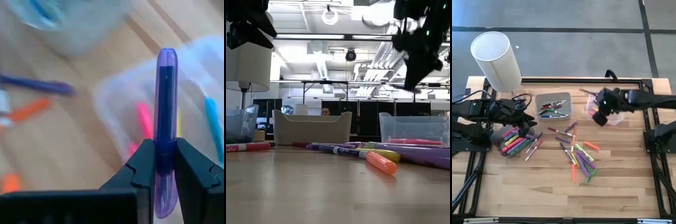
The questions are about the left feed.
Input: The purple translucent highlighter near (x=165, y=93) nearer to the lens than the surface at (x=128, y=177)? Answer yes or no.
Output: no
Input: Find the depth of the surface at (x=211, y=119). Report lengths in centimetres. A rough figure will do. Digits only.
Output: 23
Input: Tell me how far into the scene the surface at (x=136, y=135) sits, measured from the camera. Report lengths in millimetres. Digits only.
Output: 244
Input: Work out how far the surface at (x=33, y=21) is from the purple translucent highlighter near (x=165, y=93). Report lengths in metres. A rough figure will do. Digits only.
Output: 0.24
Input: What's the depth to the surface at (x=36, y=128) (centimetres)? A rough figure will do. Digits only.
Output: 26
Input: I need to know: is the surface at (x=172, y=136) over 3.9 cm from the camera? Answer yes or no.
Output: yes
